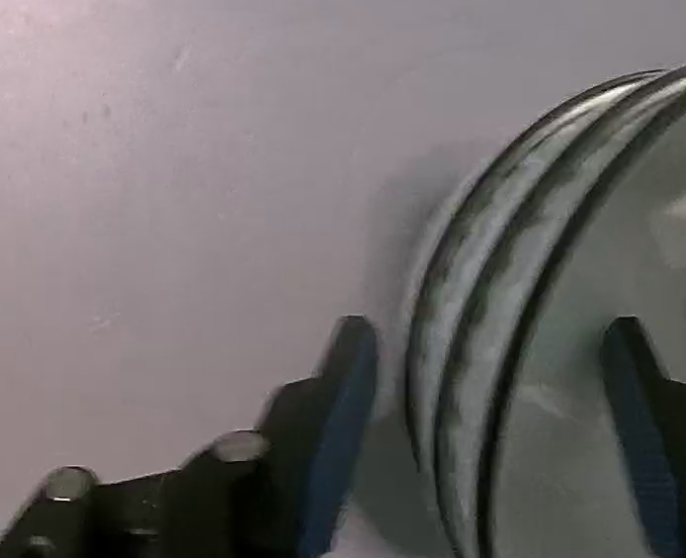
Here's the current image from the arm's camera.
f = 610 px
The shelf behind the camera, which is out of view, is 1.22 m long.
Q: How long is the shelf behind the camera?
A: The shelf is 1.22 m long.
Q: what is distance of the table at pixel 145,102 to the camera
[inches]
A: 5.4 inches.
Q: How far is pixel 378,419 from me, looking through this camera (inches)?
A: 6.2 inches.
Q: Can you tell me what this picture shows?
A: A dark gripper with blue-lined fingers is held over the edge of a stack of round, pale dishes with dark rims, which sits on a plain light surface.
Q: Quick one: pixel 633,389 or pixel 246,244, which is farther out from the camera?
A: Pixel 246,244.
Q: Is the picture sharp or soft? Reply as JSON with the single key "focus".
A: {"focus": "soft"}
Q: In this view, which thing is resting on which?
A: Stacked dishes on a pale surface
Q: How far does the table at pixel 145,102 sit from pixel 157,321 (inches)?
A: 2.1 inches.
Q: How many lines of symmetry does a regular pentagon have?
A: Five
